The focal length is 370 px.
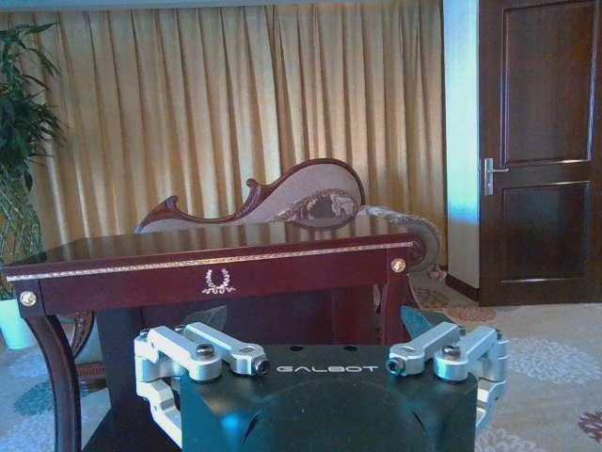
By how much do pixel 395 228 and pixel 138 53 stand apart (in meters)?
2.758

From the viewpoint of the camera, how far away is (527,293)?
8.058 feet

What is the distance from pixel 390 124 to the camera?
325.4 cm

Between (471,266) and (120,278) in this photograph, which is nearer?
(120,278)

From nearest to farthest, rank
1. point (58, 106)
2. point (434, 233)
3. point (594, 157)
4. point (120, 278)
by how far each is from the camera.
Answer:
point (120, 278), point (434, 233), point (594, 157), point (58, 106)

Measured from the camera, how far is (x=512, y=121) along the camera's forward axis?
2.320 m

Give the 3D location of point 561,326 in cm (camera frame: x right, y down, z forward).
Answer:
(155.4, 58.0, 213.8)

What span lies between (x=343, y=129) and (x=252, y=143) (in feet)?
2.647

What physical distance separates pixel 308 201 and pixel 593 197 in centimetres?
182.1

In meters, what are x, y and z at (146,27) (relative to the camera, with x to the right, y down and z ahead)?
(-1.205, -1.600, 2.916)

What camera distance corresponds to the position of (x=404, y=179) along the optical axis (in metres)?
3.316

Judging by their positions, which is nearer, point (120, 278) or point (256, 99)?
point (120, 278)

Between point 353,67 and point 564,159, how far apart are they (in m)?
1.758

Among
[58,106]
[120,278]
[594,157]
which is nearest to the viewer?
[120,278]

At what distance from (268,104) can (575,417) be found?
2.759 m

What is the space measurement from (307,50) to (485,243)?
2094mm

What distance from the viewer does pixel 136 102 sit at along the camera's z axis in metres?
2.989

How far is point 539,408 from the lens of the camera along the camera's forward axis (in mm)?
1465

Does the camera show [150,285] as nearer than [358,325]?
Yes

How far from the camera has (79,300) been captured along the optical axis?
1.055 meters

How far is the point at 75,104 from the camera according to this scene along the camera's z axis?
2940 millimetres

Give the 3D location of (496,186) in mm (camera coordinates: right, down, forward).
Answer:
(1305, -267, 2392)

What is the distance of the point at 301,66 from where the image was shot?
3.108m
